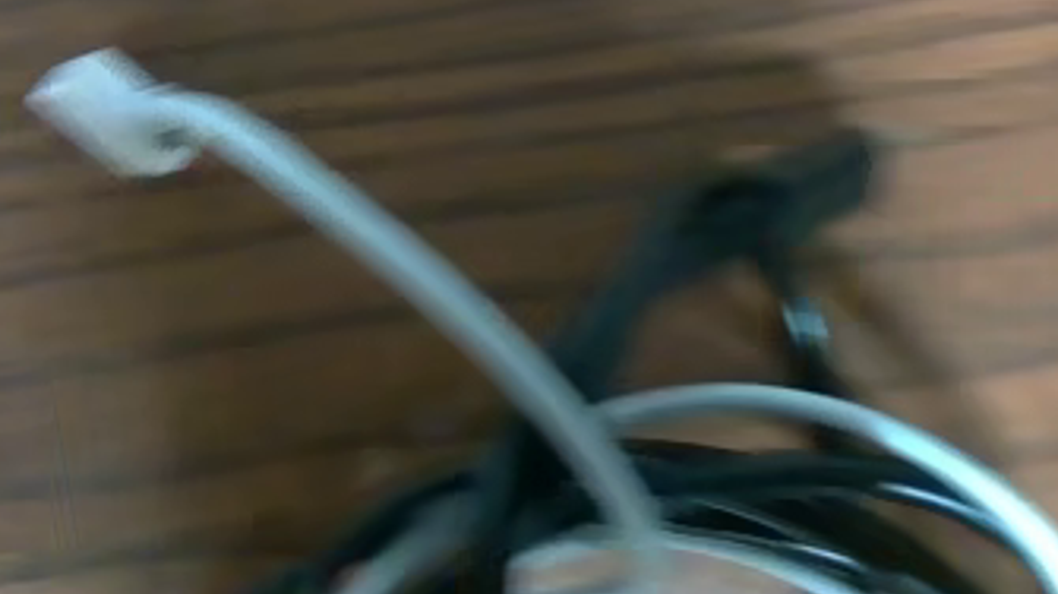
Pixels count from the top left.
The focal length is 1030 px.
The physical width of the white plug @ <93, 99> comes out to 1.2 centimeters.
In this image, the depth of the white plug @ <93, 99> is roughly 12.6 centimeters.
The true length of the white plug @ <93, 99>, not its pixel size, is 1.9 centimeters.
